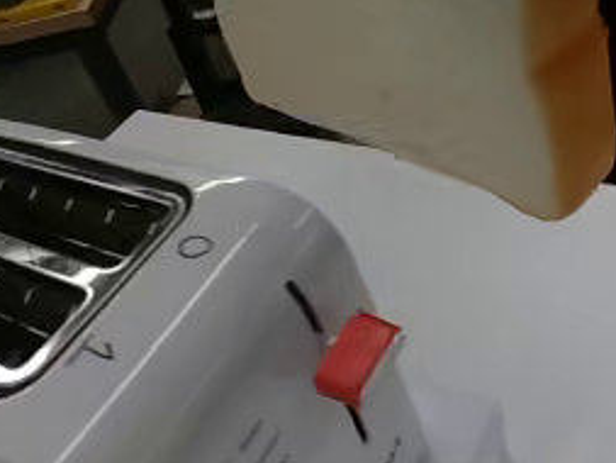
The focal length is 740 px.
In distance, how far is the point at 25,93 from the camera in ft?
7.00

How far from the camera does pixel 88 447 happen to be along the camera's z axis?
0.22 m

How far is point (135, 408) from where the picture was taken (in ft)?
0.75

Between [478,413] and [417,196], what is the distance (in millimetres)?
256

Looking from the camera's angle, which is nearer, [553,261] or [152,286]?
[152,286]

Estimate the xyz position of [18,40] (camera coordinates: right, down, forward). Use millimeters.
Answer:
(-527, -348, 1375)

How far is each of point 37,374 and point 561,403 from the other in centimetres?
32.1

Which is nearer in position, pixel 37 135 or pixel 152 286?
pixel 152 286

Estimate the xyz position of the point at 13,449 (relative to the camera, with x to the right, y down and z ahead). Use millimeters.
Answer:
(-89, 66, 226)

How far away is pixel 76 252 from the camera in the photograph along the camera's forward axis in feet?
0.99

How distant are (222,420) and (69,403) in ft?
0.16

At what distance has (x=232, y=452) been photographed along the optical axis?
0.25m

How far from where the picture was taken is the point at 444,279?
543mm

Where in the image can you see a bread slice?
[439,62]

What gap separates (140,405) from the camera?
0.23 m

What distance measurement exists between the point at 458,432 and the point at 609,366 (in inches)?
5.10

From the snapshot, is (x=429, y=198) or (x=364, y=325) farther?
(x=429, y=198)

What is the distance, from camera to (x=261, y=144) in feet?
2.39
